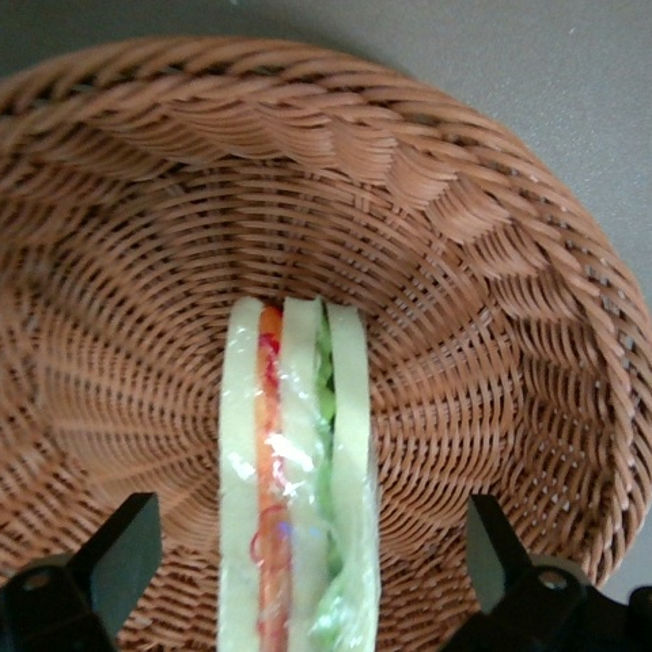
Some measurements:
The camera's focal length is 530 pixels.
From the end effector fingertips to the round reddish-brown basket seen at (491, 246) it is 10.0 cm.
The approach-axis offset between the TCP and the sandwich seen at (299, 476) is 0.5 cm.
Pointing the fingers straight at the sandwich seen at (299, 476) calls for a shift of 0.6 cm left and 0.6 cm up.
